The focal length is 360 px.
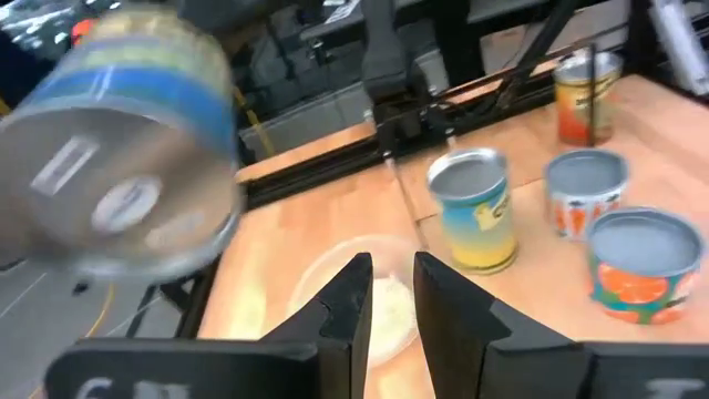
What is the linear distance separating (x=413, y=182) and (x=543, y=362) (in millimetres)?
519

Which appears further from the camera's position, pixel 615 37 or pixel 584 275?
pixel 615 37

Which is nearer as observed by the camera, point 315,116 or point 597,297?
point 597,297

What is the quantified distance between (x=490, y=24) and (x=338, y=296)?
0.936 metres

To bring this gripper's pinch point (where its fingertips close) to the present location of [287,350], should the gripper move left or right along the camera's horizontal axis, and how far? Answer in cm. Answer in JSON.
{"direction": "left", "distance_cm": 1.7}

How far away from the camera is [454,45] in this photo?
89.5 cm

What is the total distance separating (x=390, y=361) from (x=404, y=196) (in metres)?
0.251

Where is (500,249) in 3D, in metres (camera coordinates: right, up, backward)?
(0.126, -0.042, -0.317)

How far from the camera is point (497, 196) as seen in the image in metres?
0.283

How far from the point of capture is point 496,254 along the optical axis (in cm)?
31.9

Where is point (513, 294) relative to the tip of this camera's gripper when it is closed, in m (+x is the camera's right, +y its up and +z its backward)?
(0.125, -0.060, -0.200)

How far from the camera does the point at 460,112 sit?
2.008 ft

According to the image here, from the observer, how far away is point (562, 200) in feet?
0.991

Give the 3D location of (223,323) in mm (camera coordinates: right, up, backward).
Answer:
(-178, -159, -474)

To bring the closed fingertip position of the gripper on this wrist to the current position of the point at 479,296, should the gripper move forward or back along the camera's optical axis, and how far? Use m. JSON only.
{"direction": "back", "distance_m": 0.034}

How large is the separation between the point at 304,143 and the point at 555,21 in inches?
95.87

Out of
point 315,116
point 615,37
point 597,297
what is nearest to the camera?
point 597,297

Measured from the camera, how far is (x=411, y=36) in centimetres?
90.0

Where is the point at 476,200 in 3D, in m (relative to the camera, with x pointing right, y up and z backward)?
(0.092, 0.002, -0.277)

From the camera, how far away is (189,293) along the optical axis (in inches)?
20.53

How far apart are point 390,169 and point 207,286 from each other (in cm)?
33.9

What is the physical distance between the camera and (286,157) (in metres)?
0.755

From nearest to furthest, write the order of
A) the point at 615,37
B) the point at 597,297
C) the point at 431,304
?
the point at 431,304 < the point at 597,297 < the point at 615,37

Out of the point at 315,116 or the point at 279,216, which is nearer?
the point at 279,216

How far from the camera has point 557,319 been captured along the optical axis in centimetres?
28.1

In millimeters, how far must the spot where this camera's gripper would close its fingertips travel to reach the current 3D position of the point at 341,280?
30

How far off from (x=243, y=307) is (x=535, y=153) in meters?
0.456
